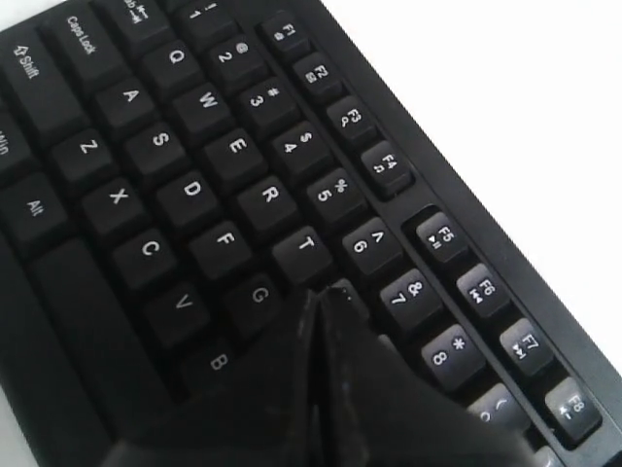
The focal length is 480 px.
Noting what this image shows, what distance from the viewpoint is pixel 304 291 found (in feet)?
0.371

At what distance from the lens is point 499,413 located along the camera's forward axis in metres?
0.131

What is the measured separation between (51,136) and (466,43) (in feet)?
0.515

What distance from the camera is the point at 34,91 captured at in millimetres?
151

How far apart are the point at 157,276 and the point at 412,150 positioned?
0.088 m

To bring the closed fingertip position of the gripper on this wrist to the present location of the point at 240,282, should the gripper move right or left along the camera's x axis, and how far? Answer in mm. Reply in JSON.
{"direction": "left", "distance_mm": 22}

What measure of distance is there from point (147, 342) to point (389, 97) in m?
0.107

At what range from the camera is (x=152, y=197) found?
14.5 cm

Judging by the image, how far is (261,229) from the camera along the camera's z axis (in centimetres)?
14.3

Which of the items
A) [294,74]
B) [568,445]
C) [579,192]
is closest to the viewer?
[568,445]

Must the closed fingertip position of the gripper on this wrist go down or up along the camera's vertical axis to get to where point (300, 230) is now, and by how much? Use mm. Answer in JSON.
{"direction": "up", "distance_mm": 29}

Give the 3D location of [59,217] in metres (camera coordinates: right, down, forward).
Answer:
(-0.073, 0.001, 0.141)

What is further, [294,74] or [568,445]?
[294,74]

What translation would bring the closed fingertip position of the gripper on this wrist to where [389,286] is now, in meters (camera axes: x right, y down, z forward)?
(0.022, -0.013, 0.020)

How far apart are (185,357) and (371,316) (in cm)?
5.3

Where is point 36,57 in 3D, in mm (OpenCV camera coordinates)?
(-87, -50, 154)

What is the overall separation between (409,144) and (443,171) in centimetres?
1.4

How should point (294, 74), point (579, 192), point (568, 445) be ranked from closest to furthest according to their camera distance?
point (568, 445)
point (294, 74)
point (579, 192)

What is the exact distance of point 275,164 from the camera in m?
0.151

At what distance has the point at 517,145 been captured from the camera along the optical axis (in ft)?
0.607

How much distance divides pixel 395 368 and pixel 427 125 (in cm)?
12.3

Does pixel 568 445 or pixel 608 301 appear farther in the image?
pixel 608 301

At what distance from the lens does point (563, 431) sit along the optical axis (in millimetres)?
131

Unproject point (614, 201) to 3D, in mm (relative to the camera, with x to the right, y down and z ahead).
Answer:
(115, -5, 182)

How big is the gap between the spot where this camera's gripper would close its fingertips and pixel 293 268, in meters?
0.028

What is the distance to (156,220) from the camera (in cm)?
14.4

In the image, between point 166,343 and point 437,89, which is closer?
point 166,343
